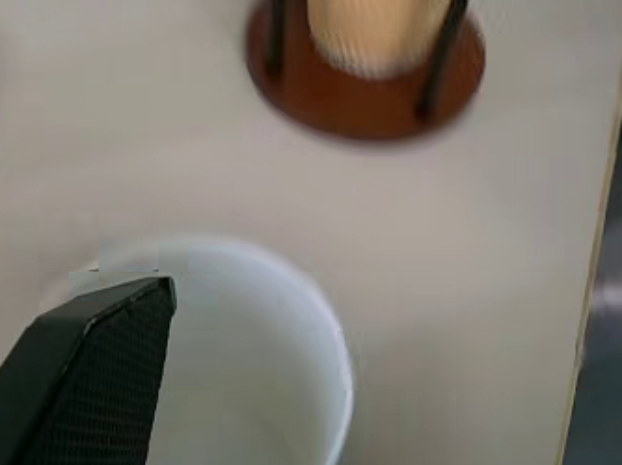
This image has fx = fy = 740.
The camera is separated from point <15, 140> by 30.2 cm.
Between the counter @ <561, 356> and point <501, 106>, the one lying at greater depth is point <501, 106>.
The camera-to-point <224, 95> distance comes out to 31.9 cm.
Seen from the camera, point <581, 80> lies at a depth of 33.6 cm.
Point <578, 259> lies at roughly 29.4 cm from the camera.
